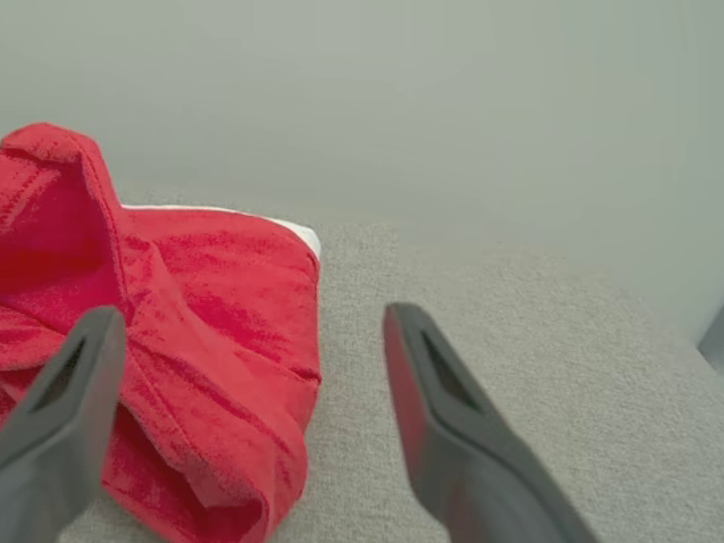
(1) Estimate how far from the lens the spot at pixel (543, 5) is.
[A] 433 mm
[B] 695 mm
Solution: B
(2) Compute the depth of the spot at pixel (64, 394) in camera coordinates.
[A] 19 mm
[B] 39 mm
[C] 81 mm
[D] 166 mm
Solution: C
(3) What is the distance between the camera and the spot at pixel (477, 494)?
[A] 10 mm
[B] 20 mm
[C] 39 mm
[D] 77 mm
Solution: D
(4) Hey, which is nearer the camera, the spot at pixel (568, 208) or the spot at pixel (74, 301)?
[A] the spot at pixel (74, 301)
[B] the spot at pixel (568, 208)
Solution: A
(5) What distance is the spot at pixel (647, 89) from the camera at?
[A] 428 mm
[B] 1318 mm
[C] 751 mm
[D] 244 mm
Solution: C
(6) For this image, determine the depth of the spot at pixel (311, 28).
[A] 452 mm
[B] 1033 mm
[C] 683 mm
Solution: C
